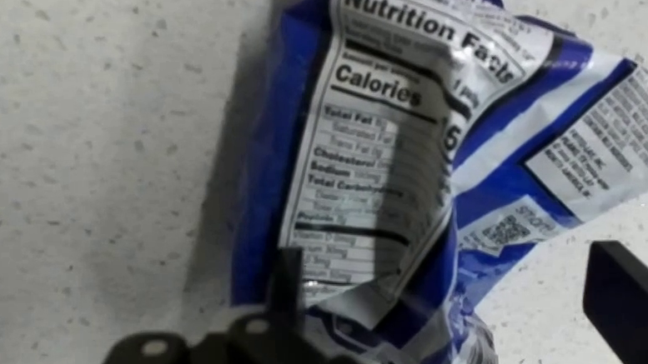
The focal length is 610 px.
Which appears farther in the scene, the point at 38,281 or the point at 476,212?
the point at 38,281

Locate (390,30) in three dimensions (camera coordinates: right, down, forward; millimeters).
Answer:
(15, -33, 136)

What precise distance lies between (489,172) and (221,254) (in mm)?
96

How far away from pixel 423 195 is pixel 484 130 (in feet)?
0.072

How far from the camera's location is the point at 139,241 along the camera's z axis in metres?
0.199

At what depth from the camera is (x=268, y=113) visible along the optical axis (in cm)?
15.8

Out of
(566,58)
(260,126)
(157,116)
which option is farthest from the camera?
(157,116)

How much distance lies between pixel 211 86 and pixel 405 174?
0.066 m

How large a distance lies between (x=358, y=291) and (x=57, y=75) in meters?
0.106

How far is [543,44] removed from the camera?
0.137 m

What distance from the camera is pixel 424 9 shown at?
0.436ft

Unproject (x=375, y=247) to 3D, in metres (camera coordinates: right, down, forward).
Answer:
(0.014, 0.018, 0.168)

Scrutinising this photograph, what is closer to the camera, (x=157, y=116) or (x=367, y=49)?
(x=367, y=49)

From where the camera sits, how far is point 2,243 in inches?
7.64

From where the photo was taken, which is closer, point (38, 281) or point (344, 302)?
point (344, 302)

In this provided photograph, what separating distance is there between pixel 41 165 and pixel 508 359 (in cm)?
18.3

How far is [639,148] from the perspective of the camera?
0.152m

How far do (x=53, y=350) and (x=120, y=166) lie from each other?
7.4cm

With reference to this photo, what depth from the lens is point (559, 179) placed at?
156mm

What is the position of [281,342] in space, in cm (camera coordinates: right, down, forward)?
(-0.7, 2.8, 10.5)

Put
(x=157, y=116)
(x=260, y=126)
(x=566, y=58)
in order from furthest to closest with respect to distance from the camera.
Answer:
1. (x=157, y=116)
2. (x=260, y=126)
3. (x=566, y=58)

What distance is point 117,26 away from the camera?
0.568 ft

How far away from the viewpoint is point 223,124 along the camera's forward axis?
18.7 cm
